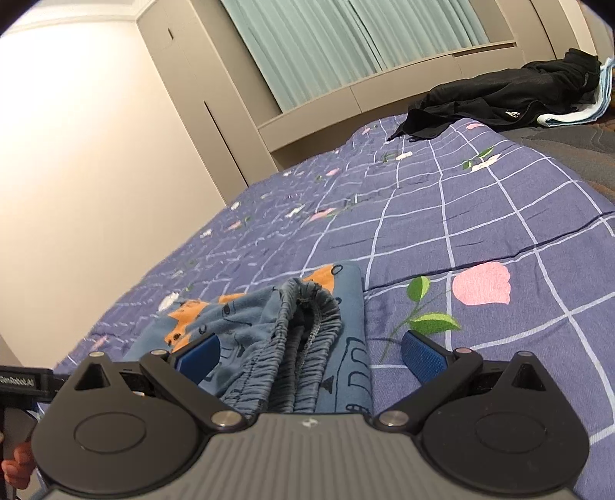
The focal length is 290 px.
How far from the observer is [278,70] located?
6.146 ft

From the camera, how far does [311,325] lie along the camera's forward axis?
0.498ft

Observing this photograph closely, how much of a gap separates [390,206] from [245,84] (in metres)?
1.988

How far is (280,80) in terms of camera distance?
1.921 metres

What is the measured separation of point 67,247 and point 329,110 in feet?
5.572

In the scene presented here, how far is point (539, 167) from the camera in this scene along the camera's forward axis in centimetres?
20.3

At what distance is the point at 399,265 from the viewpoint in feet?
0.692

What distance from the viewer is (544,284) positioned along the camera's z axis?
0.123 m

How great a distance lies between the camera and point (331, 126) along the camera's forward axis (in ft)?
5.599

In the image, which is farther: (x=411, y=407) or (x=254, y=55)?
(x=254, y=55)

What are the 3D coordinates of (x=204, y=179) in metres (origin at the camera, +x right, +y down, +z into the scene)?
(-0.816, -0.670, 2.002)

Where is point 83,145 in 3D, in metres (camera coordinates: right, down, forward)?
(-1.317, -0.705, 1.144)

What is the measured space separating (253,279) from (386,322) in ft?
0.607

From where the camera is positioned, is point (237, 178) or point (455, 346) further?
point (237, 178)

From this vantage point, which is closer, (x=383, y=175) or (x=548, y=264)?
(x=548, y=264)

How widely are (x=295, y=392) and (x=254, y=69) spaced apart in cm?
245.5

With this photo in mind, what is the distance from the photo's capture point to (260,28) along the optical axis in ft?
5.501

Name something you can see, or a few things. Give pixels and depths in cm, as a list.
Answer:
- pants (304, 339): 14.6 cm
- curtains (346, 46): 164.0 cm
- black garment (500, 96): 54.5 cm
